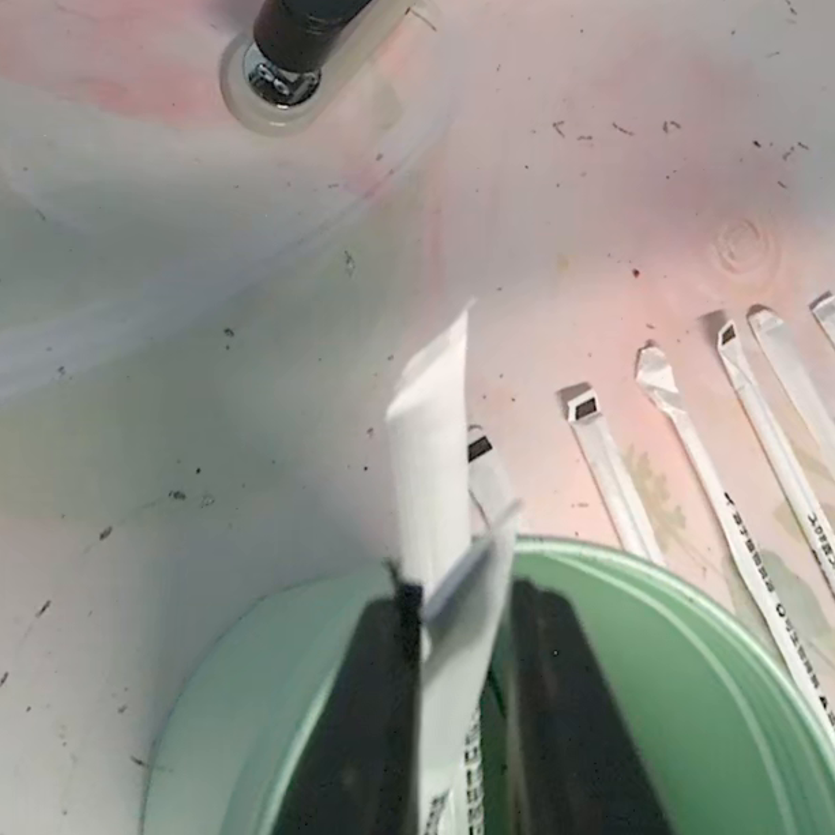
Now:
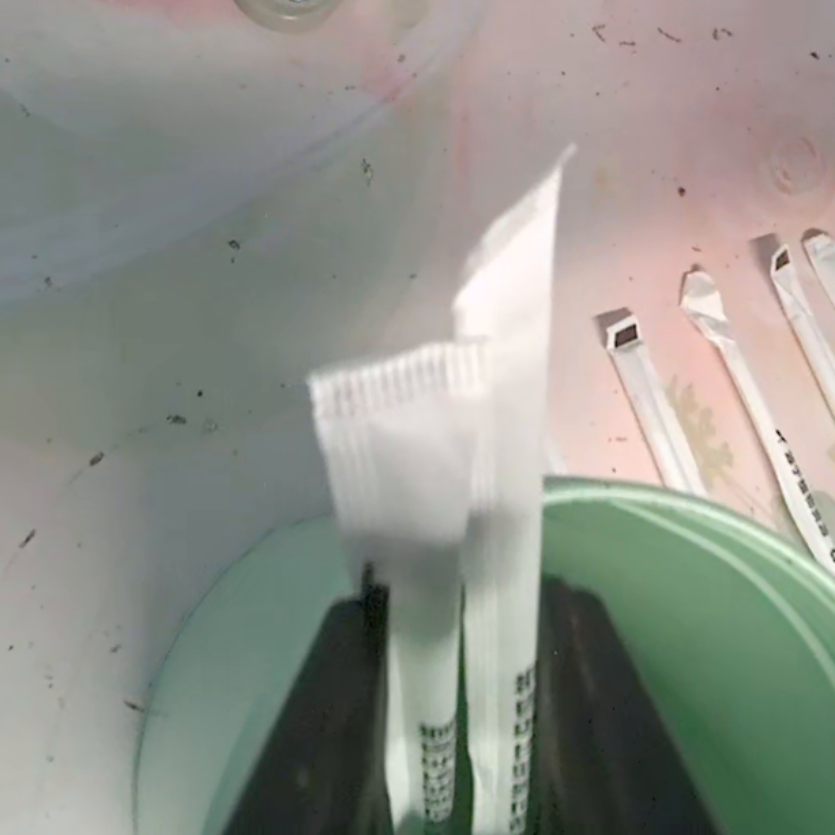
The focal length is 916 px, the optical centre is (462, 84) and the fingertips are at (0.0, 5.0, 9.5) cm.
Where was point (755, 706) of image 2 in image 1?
[679, 731]
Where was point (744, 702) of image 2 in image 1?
[670, 728]
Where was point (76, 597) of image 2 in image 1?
[87, 662]
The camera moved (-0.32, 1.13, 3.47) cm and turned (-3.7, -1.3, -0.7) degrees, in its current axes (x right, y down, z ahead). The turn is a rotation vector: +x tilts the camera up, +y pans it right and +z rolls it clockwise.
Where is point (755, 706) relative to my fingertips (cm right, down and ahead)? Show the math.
In image 1: (679, 731)
Lens distortion: small
Without the rotation = (679, 731) rotated by (3.7, 1.3, 0.7) degrees = (684, 652)
Shift in x = 684 - 755 = -71 px
Pixels from centre = 684 - 462 = 222 px
Depth = (focal length * move right - pixels from centre * move ahead) / shift = (916 * (-0.32) - 222 * 3.47) / (-71) = (-293.12 - 770.34) / (-71) = -1063.46 / (-71) = 15.0 cm
Right of the camera: about 4.8 cm
Down from the camera: about 9.5 cm
Offset = (right, down, depth) - fingertips = (4.8, 9.5, 15.0) - (0.0, 5.0, 9.5) = (4.8, 4.5, 5.5) cm
Between the fingers? no
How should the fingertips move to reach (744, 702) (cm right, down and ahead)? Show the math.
In image 1: (670, 728)
Lens distortion: small
Without the rotation = (670, 728) rotated by (3.7, 1.3, 0.7) degrees = (676, 649)
Shift in x = 676 - 744 = -68 px
Pixels from centre = 676 - 462 = 214 px
Depth = (focal length * move right - pixels from centre * move ahead) / shift = (916 * (-0.32) - 214 * 3.47) / (-68) = (-293.12 - 742.58) / (-68) = -1035.7 / (-68) = 15.2 cm
Right of the camera: about 4.7 cm
Down from the camera: about 9.5 cm
Offset = (right, down, depth) - fingertips = (4.7, 9.5, 15.2) - (0.0, 5.0, 9.5) = (4.7, 4.5, 5.7) cm
Between the fingers? no
